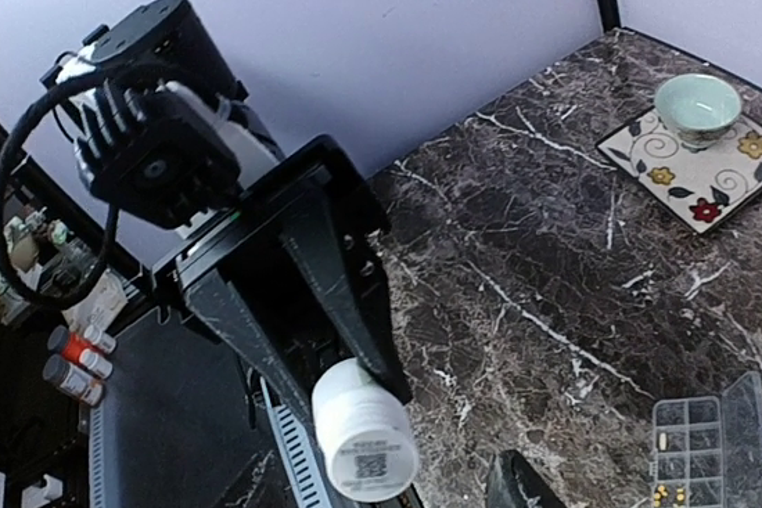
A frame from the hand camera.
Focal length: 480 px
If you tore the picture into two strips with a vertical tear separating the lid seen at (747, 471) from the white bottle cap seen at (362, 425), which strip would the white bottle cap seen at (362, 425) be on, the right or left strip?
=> left
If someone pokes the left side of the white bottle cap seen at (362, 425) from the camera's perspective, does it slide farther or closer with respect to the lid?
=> closer
